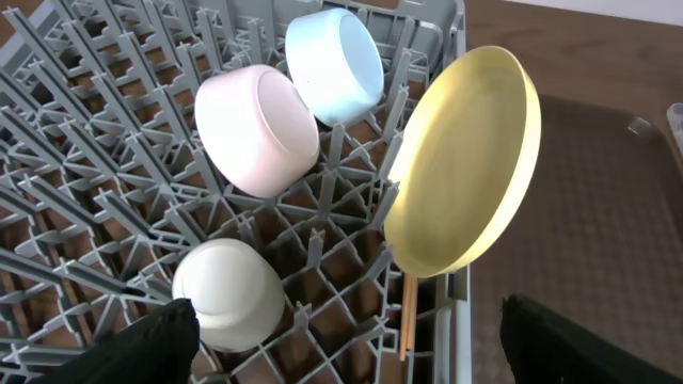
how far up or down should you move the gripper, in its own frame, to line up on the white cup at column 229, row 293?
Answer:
Move 3.0in down.
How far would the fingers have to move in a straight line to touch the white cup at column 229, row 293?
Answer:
5.4in in a straight line.
